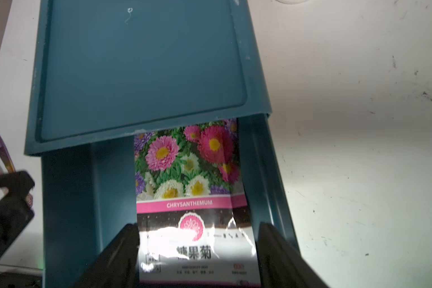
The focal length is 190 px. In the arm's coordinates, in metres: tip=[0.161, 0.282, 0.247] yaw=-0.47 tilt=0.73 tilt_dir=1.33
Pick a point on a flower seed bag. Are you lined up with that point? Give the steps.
Flower seed bag: at (189, 192)
Going straight down, the gripper lands at: (214, 208)
Gap right in the image ≈ -0.023 m
Gap up in the image ≈ 0.012 m
Image right, in the arm's axes = (cos(yaw), sin(yaw)) = (cos(-0.47), sin(-0.47)) = (0.892, -0.453)
Image up, in the arm's axes = (-sin(yaw), cos(yaw)) = (0.453, 0.892)
Move = gap right * image right + gap up * image up = -0.023 * (0.892, -0.453) + 0.012 * (0.453, 0.892) = (-0.015, 0.021) m
New position = tip + move = (0.161, 0.282) + (-0.015, 0.021) = (0.146, 0.303) m
Distance to move = sqrt((-0.015)^2 + 0.021^2) = 0.026 m
Lined up (within 0.02 m)? 0.026 >= 0.02, so no
